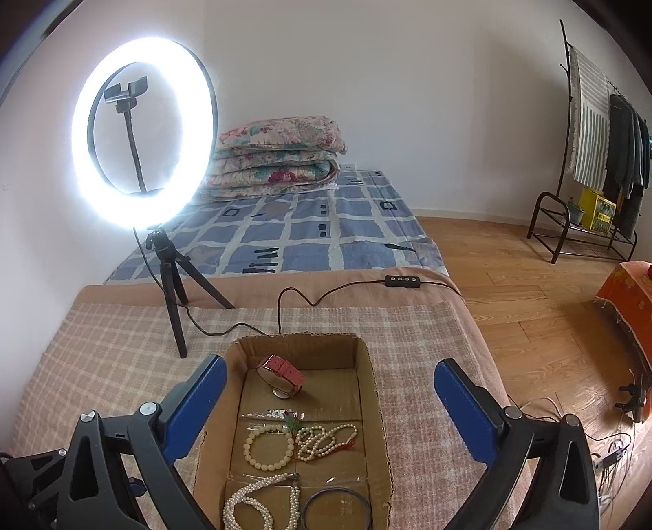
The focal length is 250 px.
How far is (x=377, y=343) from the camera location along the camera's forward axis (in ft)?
1.181

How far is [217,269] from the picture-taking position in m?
0.569

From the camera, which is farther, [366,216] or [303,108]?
[303,108]

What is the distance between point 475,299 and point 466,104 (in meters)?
1.167

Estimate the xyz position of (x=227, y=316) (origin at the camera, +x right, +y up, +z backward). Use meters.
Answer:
(-0.177, -0.058, -0.415)

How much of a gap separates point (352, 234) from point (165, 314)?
50.3cm

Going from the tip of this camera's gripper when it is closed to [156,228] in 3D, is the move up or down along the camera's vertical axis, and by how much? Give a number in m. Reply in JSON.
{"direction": "up", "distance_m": 0.115}

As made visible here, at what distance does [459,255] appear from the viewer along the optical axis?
45.49 inches

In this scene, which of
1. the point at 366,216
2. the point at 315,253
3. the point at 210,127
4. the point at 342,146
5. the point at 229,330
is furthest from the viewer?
the point at 342,146

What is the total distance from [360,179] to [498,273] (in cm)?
83.0

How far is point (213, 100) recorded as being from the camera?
18.1 cm

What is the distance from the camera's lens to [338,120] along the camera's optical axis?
119.3cm

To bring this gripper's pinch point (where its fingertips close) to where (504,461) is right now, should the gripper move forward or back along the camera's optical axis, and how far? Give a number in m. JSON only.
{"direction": "back", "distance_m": 0.087}

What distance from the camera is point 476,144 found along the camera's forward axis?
119.0 cm

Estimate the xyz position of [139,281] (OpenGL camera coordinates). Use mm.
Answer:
(-499, 6, -527)

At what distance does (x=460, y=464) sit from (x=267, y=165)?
1.074m

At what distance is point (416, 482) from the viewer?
19.5cm

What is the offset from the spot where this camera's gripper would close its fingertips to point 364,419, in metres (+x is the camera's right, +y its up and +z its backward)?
(0.040, -0.118, -0.126)

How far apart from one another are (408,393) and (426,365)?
5.3 cm

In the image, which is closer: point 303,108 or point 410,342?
point 410,342

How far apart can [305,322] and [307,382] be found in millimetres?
112

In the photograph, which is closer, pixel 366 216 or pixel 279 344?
pixel 279 344

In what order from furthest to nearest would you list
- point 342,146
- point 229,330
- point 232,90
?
point 232,90 → point 342,146 → point 229,330

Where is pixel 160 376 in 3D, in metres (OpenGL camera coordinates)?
(-0.262, -0.145, -0.311)

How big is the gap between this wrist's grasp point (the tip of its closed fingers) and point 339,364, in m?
0.205

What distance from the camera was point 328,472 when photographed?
0.213 meters

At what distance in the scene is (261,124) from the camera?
0.843m
